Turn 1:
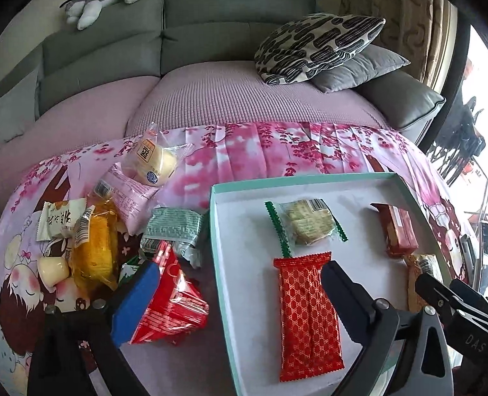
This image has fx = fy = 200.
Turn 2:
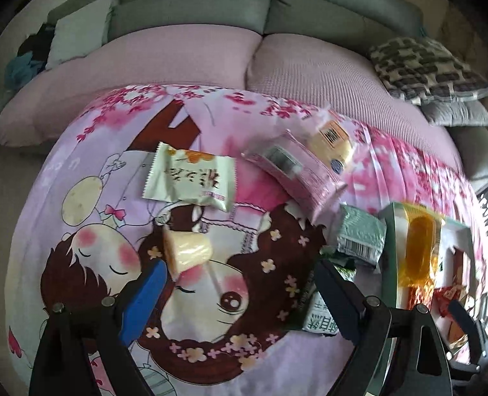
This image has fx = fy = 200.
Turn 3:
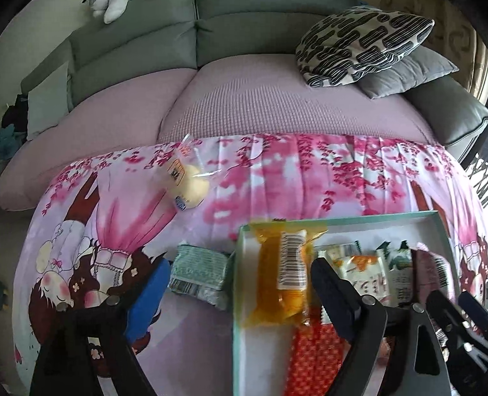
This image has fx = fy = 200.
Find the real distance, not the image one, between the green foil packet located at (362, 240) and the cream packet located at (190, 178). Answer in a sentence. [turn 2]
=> The green foil packet located at (362, 240) and the cream packet located at (190, 178) sit about 17.9 centimetres from each other.
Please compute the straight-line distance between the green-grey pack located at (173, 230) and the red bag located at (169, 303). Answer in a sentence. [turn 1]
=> The distance separating the green-grey pack located at (173, 230) and the red bag located at (169, 303) is roughly 8.1 centimetres.
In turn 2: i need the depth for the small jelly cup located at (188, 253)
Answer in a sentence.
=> The camera depth at the small jelly cup located at (188, 253) is 14.5 centimetres.
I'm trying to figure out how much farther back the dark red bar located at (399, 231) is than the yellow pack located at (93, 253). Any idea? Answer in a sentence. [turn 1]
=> Subtracting the depth of the yellow pack located at (93, 253) from that of the dark red bar located at (399, 231) gives 4.1 centimetres.
